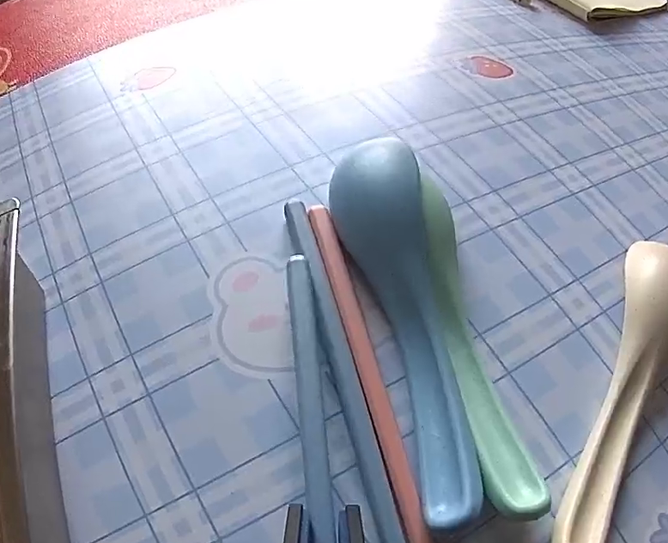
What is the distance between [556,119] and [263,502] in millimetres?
229

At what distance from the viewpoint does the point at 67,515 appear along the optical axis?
128mm

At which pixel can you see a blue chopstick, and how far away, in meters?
(306, 395), 0.151 meters

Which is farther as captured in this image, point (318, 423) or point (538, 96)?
point (538, 96)

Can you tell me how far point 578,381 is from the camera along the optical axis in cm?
16.1

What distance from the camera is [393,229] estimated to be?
0.170 metres

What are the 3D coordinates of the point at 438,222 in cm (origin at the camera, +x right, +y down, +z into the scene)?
(3.5, -1.7, 17.8)

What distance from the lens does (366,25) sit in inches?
11.74

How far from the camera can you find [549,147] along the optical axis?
0.235m

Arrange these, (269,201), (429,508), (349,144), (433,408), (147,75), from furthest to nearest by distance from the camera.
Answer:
(147,75)
(349,144)
(269,201)
(433,408)
(429,508)

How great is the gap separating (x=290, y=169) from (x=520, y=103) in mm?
130

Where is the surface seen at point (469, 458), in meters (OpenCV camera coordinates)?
(0.036, 0.048, 0.131)

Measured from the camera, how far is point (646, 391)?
0.151 meters

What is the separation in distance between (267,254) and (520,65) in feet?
0.659

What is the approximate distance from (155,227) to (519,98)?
19.2 centimetres

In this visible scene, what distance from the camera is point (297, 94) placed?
0.248m

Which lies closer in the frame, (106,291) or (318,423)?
(318,423)

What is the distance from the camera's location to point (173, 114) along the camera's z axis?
0.782 feet
